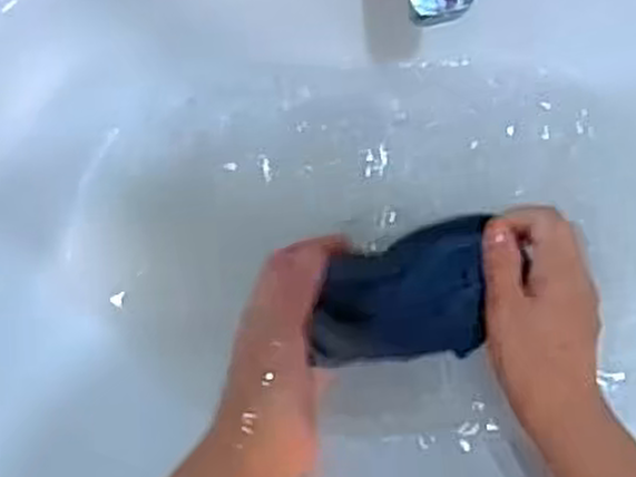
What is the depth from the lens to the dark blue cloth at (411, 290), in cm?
50.0
